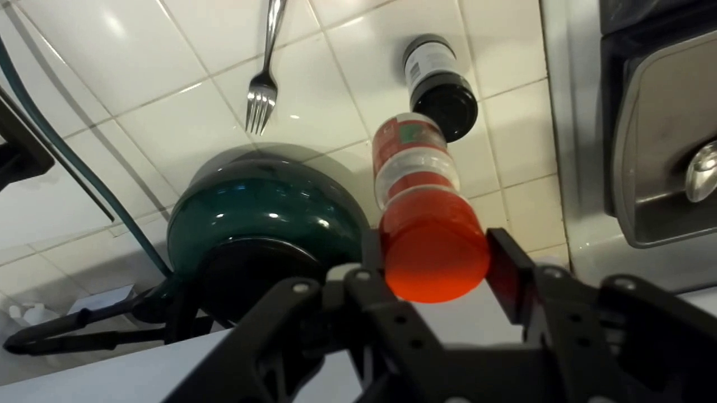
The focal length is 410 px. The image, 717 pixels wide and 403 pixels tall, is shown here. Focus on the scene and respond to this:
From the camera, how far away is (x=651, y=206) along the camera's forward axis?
43.2cm

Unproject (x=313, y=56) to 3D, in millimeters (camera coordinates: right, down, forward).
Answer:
(-42, -128, 355)

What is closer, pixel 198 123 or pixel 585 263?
pixel 198 123

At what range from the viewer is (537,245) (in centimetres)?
50.3

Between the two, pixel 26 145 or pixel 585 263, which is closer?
pixel 26 145

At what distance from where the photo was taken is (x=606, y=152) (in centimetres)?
42.2

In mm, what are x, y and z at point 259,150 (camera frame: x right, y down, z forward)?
(-103, -55, 414)

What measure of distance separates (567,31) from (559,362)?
13.64 inches

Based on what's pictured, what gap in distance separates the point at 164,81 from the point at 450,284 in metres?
0.332

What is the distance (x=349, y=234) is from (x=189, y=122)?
189 mm

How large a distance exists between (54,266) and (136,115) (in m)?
0.278

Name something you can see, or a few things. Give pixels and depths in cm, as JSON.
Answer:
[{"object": "fork", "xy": [264, 89], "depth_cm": 36.4}, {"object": "dark green kettle", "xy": [268, 201], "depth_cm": 37.0}]

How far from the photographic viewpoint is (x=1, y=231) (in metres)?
0.484

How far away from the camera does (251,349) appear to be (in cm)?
9.2

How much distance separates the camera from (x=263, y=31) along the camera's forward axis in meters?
0.342

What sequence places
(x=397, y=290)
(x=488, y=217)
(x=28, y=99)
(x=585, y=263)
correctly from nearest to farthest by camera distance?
1. (x=397, y=290)
2. (x=28, y=99)
3. (x=488, y=217)
4. (x=585, y=263)

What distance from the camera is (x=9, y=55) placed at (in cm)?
35.7

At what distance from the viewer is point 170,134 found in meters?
0.404
